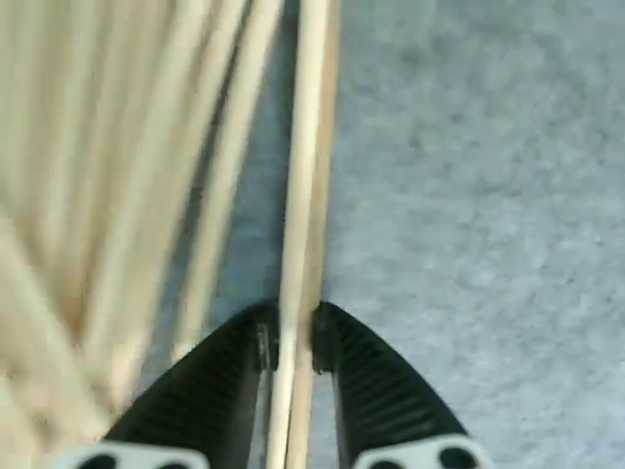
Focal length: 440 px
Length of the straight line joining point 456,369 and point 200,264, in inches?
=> 3.6
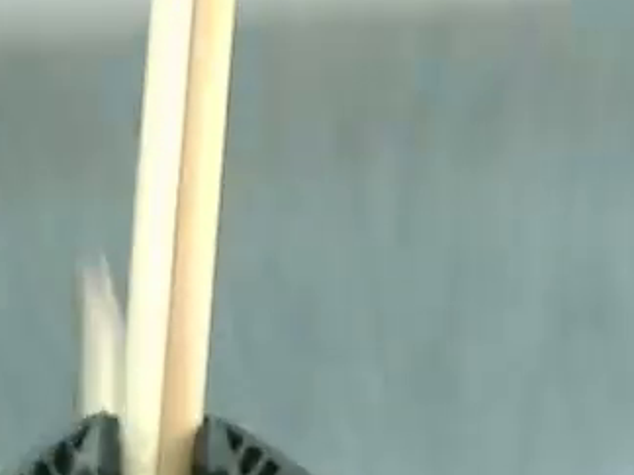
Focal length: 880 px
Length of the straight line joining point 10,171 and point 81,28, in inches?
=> 3.1
